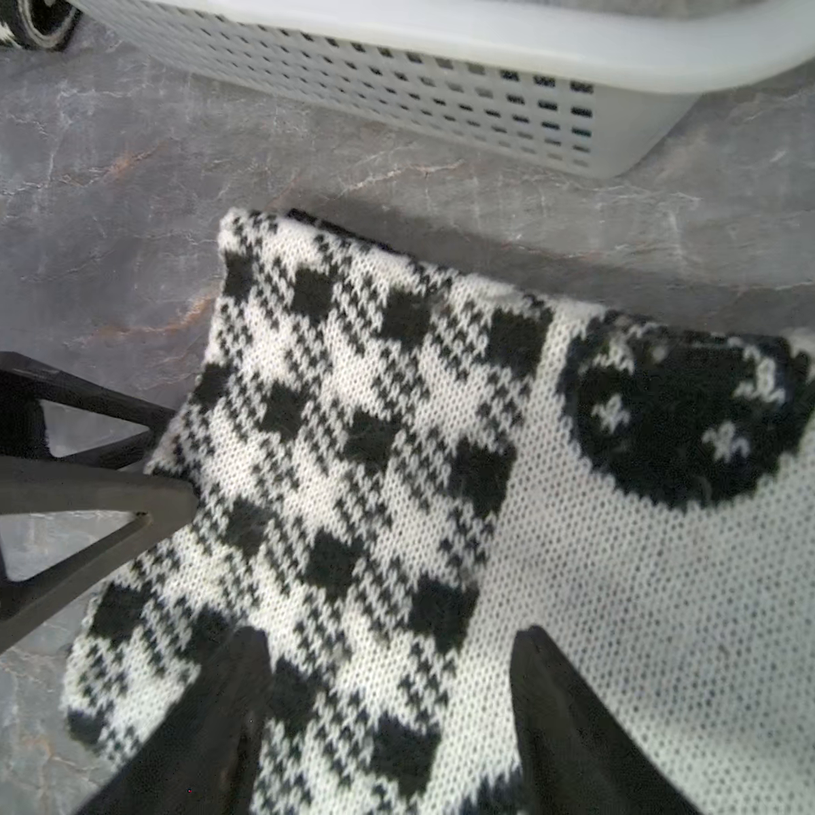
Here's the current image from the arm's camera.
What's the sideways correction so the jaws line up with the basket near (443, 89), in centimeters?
Right: 2.0 centimeters
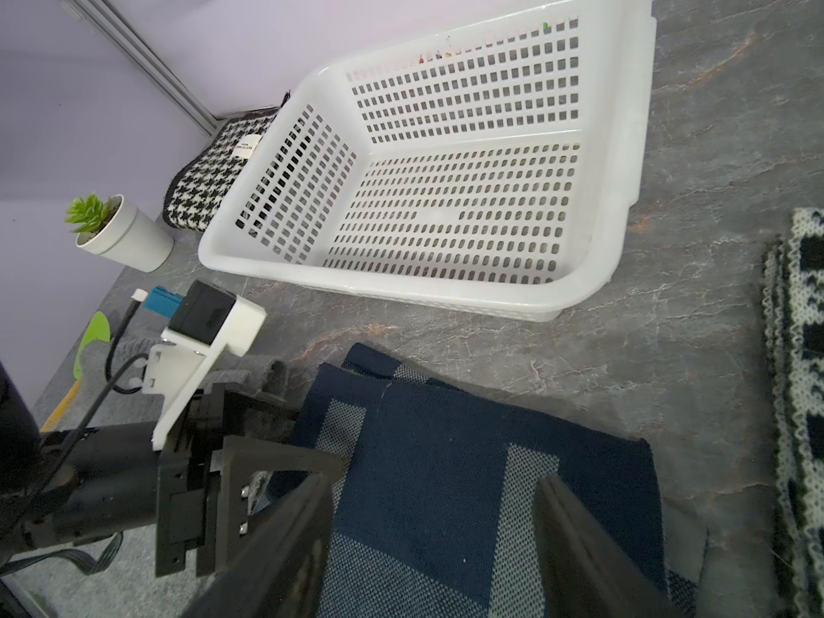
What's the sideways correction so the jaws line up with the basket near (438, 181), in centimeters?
Right: 1.0 centimeters
